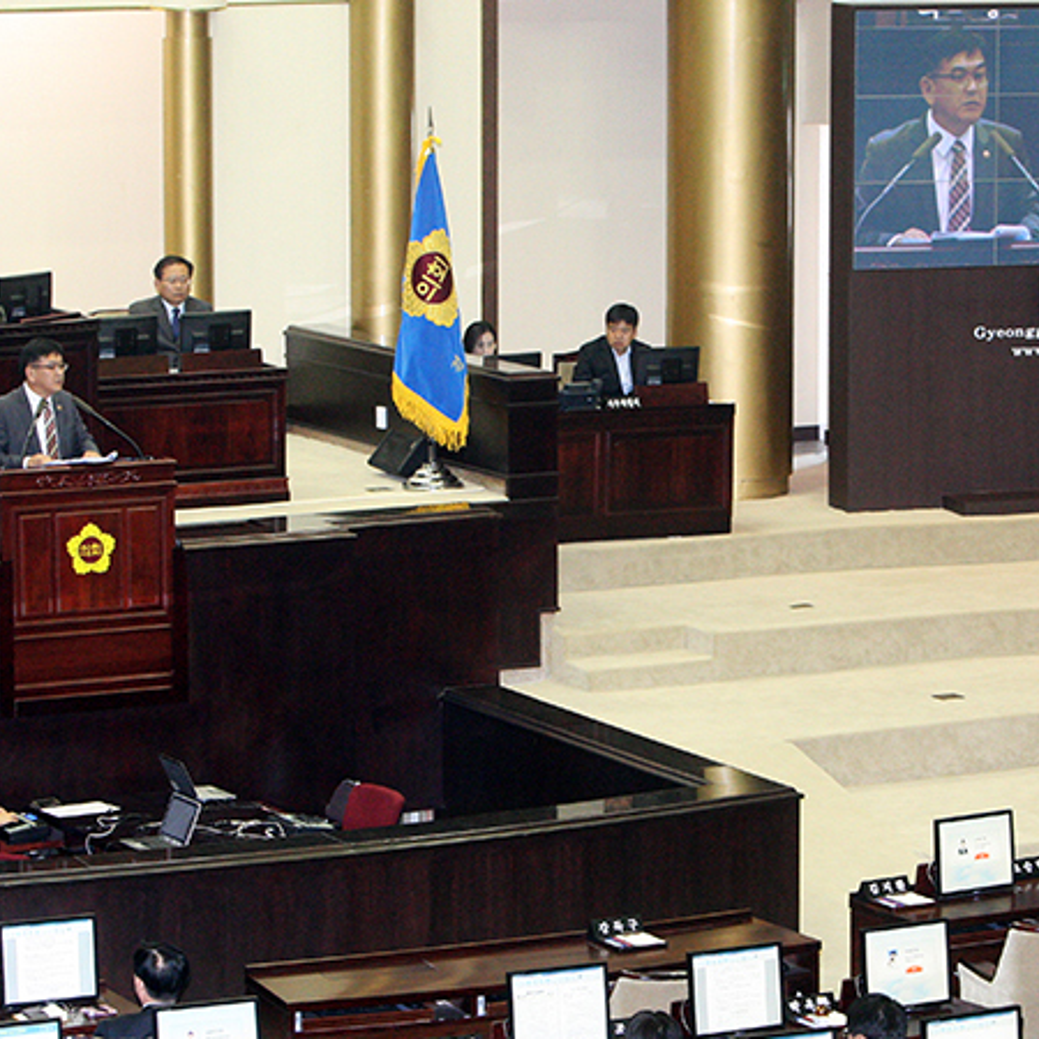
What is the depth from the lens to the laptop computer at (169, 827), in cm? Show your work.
Opposite edges: (141, 851), (197, 799)
Actual span parallel to the image plane ≈ 26.0 cm
Apparent span = √((197 − 141)² + (851 − 799)²) = 76 px
Focal length ≈ 5570 px
Depth = focal length × actual span / apparent span = 5570 × 26.0 / 76 = 1905.5 cm
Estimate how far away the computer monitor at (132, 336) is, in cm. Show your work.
Opposite edges: (98, 336), (158, 336)
Actual span parallel to the image plane ≈ 26.8 cm
Apparent span = 158 − 98 = 60 px
Depth = focal length × actual span / apparent span = 5570 × 26.8 / 60 = 2487.9 cm
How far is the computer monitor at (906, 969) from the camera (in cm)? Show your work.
Opposite edges: (861, 963), (949, 963)
Actual span parallel to the image plane ≈ 22.8 cm
Apparent span = 949 − 861 = 88 px
Depth = focal length × actual span / apparent span = 5570 × 22.8 / 88 = 1443.1 cm
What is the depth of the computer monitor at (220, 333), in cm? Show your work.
Opposite edges: (180, 333), (250, 329)
Actual span parallel to the image plane ≈ 32.3 cm
Apparent span = √((250 − 180)² + (333 − 329)²) = 70 px
Depth = focal length × actual span / apparent span = 5570 × 32.3 / 70 = 2570.2 cm
